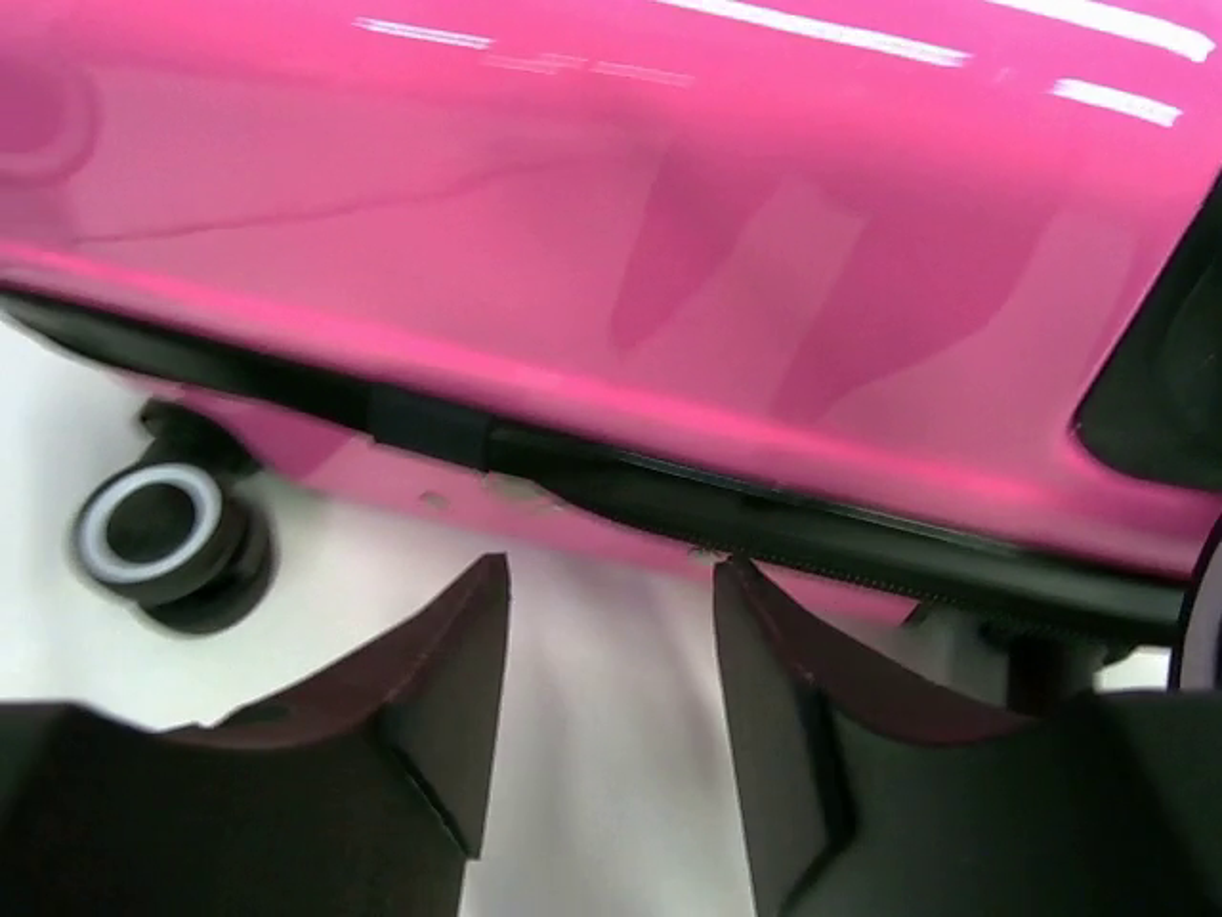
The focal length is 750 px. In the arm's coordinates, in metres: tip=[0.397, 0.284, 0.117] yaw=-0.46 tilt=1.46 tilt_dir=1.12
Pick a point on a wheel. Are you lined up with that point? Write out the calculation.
Wheel: pixel (163, 537)
Going straight down, the gripper lands at: (640, 743)
Offset right in the image ≈ -0.169 m
Offset up in the image ≈ 0.067 m
Image right, in the arm's axes = (cos(yaw), sin(yaw)) = (cos(-0.46), sin(-0.46)) = (0.896, -0.444)
Image up, in the arm's axes = (-sin(yaw), cos(yaw)) = (0.444, 0.896)
Move = offset right × image right + offset up × image up = -0.169 × (0.896, -0.444) + 0.067 × (0.444, 0.896) = (-0.122, 0.135) m
Goal = tip + move = (0.397, 0.284) + (-0.122, 0.135) = (0.275, 0.419) m
Distance to move = √((-0.122)² + 0.135²) = 0.182 m
Lined up (within 0.02 m)? 0.182 ≥ 0.02, so no
